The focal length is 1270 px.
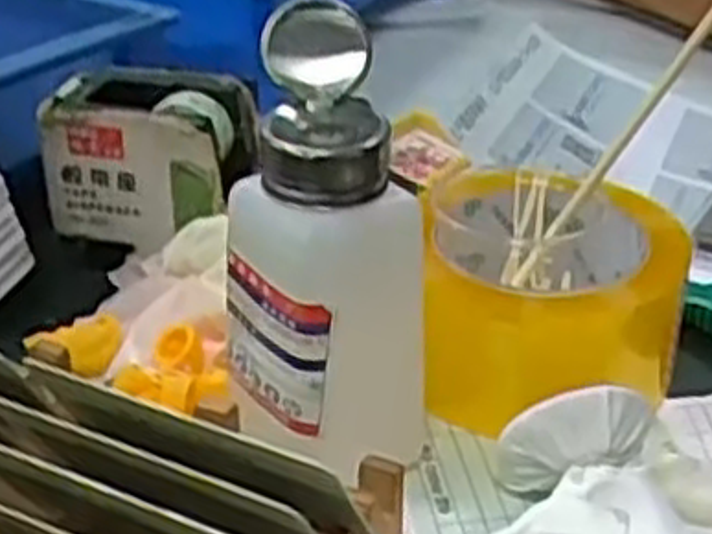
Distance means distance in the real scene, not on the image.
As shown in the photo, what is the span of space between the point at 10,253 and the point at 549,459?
9.27 inches

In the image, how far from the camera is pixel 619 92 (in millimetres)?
666

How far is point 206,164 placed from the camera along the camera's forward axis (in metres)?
0.51

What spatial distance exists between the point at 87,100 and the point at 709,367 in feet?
0.89

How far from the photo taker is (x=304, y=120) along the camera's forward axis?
1.269ft

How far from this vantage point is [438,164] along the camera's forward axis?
630 millimetres

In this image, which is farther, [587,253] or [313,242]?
[587,253]

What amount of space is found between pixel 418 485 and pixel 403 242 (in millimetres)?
88

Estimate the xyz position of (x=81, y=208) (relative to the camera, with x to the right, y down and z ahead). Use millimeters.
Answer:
(-114, -24, 534)

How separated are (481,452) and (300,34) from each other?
160 millimetres

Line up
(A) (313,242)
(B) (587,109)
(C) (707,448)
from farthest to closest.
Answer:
(B) (587,109) > (C) (707,448) > (A) (313,242)

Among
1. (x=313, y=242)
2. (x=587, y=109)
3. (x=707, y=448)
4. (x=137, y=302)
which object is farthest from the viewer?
(x=587, y=109)

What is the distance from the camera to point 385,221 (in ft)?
1.29

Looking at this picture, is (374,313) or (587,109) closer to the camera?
(374,313)

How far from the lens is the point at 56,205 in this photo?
538 millimetres

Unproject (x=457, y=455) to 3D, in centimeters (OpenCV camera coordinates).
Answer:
(3.5, 6.6, 44.4)

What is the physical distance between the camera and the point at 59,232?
1.788 ft

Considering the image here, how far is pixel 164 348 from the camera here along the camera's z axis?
0.48 metres

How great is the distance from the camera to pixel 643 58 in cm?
73.9

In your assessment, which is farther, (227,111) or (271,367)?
(227,111)

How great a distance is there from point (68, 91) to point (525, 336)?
0.22 metres

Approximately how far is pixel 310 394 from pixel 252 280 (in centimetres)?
4.0

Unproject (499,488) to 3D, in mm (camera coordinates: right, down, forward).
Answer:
(48, 75, 427)
